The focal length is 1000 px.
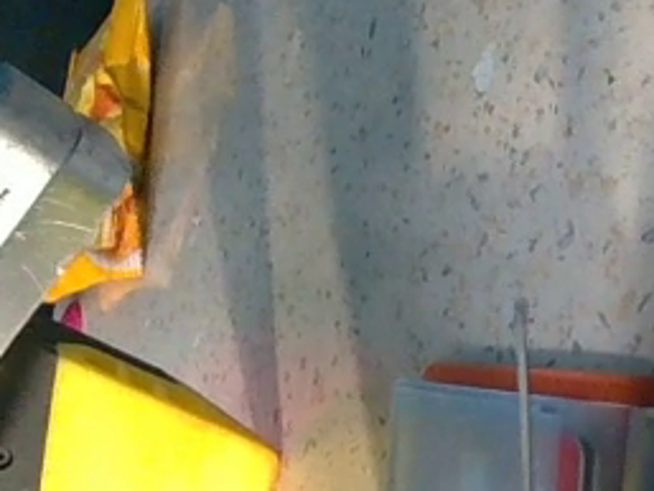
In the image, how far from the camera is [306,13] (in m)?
0.309

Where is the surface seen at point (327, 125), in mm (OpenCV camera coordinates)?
(1, -32, 277)

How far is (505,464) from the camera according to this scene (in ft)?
0.519

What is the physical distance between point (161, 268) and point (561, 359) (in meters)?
0.272

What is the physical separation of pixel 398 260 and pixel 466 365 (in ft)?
0.136

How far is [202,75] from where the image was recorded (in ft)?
1.340

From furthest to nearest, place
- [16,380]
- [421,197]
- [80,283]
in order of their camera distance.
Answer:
1. [80,283]
2. [16,380]
3. [421,197]

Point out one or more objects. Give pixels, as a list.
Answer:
- thin card (522, 446)

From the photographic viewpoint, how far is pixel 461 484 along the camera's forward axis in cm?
17.1

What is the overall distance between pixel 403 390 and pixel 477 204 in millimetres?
39

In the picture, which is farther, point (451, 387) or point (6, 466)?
point (6, 466)

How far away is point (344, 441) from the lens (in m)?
0.231

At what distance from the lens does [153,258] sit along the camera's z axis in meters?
0.429

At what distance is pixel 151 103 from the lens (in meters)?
0.480

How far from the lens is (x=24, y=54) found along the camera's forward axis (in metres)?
0.679

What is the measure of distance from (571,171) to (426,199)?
0.170 ft

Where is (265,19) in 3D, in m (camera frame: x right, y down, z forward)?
(-0.019, -0.076, 0.347)

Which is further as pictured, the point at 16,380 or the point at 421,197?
the point at 16,380
